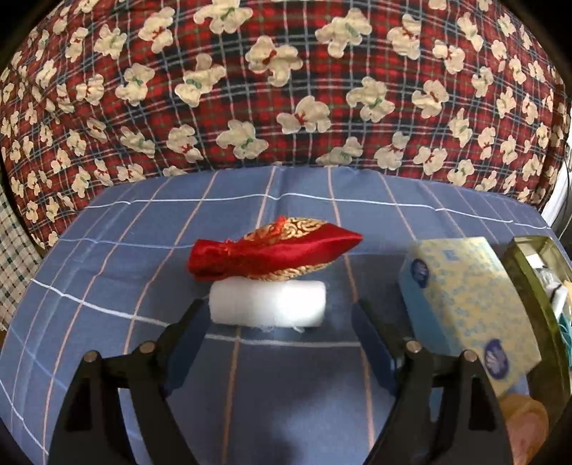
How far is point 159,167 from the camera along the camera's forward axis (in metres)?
0.342

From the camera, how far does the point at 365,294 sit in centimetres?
16.7

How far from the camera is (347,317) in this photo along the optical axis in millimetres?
153

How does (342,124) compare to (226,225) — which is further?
(342,124)

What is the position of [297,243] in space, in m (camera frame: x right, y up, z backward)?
(0.011, 0.001, -0.132)

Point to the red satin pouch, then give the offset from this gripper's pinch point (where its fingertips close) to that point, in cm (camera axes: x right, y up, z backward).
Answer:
(273,253), offset (-0.4, 3.0, -0.1)

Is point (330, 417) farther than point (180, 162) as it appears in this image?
No

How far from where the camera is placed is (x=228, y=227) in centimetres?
23.2

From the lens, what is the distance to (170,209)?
26.6 centimetres

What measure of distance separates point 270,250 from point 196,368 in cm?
9.5

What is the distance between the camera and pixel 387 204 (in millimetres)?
265

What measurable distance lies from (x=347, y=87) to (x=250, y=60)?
0.441ft

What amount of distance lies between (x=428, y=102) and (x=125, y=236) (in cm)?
48.0

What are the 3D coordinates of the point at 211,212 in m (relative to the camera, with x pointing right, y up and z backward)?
(-0.084, 0.040, -0.257)

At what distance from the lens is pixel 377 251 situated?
204 millimetres

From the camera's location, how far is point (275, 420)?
0.330ft

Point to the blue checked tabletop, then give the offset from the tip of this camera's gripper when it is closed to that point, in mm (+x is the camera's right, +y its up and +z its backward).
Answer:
(107, 286), offset (-177, -8, -40)

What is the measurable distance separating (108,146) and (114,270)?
286 millimetres

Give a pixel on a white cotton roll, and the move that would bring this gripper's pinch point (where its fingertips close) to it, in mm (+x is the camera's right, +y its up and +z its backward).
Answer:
(267, 303), offset (-7, -3, -7)
